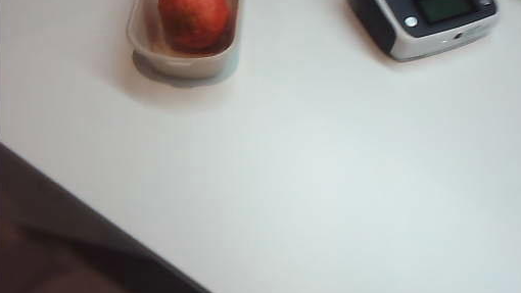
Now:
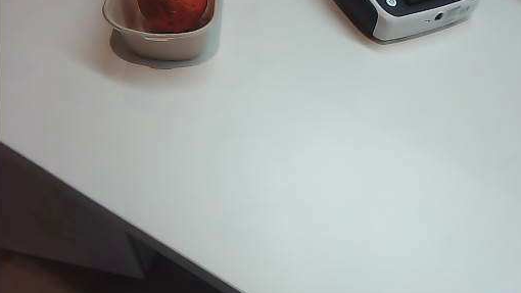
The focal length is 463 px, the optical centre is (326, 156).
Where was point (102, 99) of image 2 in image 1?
[126, 119]
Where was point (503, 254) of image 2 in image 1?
[504, 289]
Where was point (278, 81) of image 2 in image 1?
[295, 101]
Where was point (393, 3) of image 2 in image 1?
[413, 23]
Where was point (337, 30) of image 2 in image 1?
[356, 45]
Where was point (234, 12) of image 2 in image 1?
[254, 25]
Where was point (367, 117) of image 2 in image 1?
[380, 142]
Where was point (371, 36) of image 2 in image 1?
[388, 53]
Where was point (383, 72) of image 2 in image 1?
[399, 94]
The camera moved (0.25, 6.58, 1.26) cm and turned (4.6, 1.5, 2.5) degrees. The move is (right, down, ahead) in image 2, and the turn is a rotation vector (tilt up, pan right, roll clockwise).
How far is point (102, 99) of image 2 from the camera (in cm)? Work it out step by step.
Same point in image 1: (126, 119)
Lens distortion: small
Corrected for the turn = (126, 119) rotated by (-4.6, -1.5, -2.5) degrees = (111, 165)
Parallax in y = 165 - 99 = 66 px
Pixels from centre = 165 - 156 = 9 px
Depth = (focal length · move down - pixels from centre · move ahead) / parallax = (463 · 6.58 - 9 · 1.26) / 66 = (3046.54 - 11.34) / 66 = 3035.2 / 66 = 46.0 cm
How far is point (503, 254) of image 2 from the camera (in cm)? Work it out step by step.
Same point in image 1: (504, 289)
Lens distortion: small
Corrected for the turn = (504, 289) rotated by (-4.6, -1.5, -2.5) degrees = (501, 321)
Parallax in y = 321 - 254 = 67 px
Pixels from centre = 321 - 156 = 165 px
Depth = (focal length · move down - pixels from centre · move ahead) / parallax = (463 · 6.58 - 165 · 1.26) / 67 = (3046.54 - 207.9) / 67 = 2838.64 / 67 = 42.4 cm
